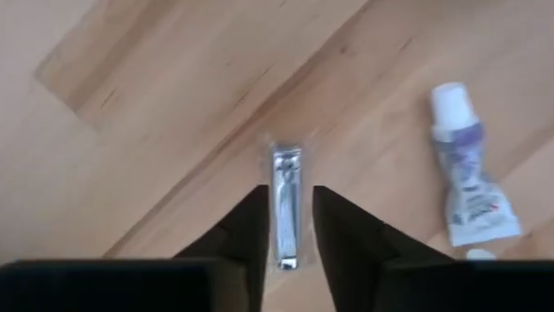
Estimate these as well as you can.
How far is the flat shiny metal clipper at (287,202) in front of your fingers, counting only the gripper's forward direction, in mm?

55mm

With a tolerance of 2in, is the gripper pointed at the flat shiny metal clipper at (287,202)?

yes

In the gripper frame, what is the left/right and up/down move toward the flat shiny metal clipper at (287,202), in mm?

right: 2mm / down: 32mm

